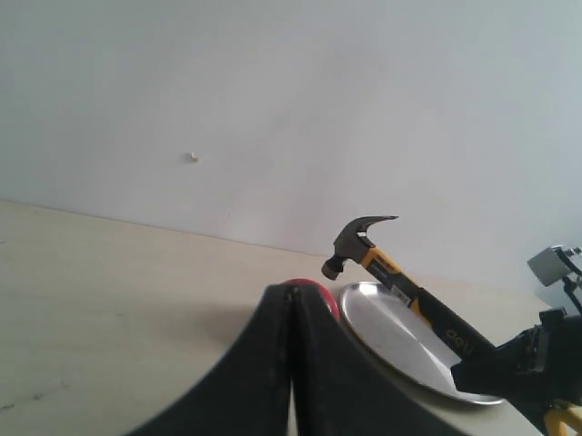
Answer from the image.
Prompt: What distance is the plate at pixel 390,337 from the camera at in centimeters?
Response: Looks like 64.2 centimeters.

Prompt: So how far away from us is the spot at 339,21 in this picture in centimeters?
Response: I'd say 63.8 centimeters.

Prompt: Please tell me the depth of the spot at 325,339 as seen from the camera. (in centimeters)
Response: 8.7 centimeters from the camera.

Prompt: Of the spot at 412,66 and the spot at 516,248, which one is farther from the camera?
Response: That's the spot at 516,248.

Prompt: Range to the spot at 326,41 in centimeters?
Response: Roughly 64.6 centimeters.

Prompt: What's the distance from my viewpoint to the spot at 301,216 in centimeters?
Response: Maybe 77.4 centimeters.

